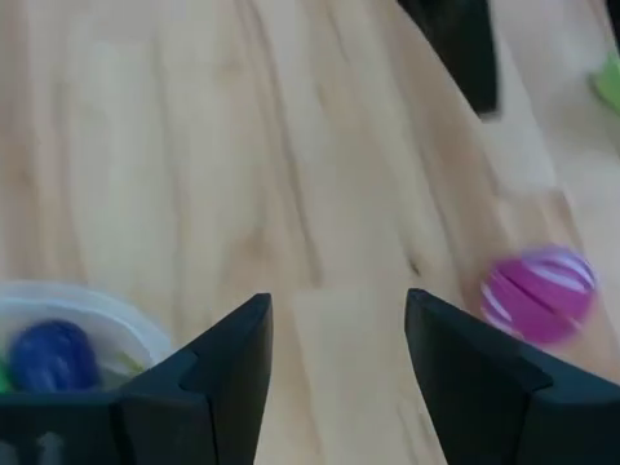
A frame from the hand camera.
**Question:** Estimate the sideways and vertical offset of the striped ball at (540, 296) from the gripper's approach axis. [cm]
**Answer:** 9.9 cm right and 3.4 cm down

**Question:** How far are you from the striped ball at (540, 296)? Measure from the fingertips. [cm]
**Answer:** 12.7 cm

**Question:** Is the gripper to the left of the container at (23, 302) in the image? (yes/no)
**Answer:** no

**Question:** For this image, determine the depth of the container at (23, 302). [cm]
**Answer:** 17.8 cm

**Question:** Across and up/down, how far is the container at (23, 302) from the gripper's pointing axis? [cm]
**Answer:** 12.8 cm left and 3.2 cm down

